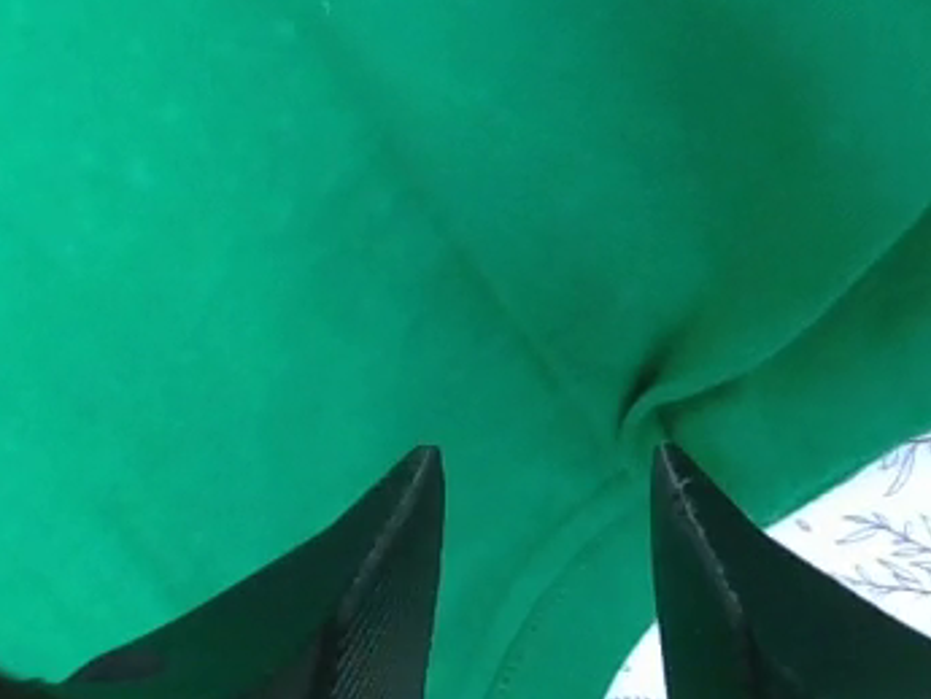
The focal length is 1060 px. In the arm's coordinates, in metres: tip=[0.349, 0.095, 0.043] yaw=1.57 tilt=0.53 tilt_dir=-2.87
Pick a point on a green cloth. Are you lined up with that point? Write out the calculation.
Green cloth: at (238, 90)
Spot straight below the gripper: (571, 392)
Gap right in the image ≈ -0.054 m
Gap up in the image ≈ 0.047 m
Image right, in the arm's axes = (cos(yaw), sin(yaw)) = (cos(1.57), sin(1.57)) = (0.001, 1.000)
Image up, in the arm's axes = (-sin(yaw), cos(yaw)) = (-1.000, 0.001)
Move = gap right · image right + gap up · image up = -0.054 · (0.001, 1.000) + 0.047 · (-1.000, 0.001) = (-0.047, -0.054) m
New position = tip + move = (0.349, 0.095) + (-0.047, -0.054) = (0.302, 0.041) m
Distance to move = √((-0.047)² + (-0.054)²) = 0.072 m
Lined up (within 0.02 m)? 0.072 ≥ 0.02, so no
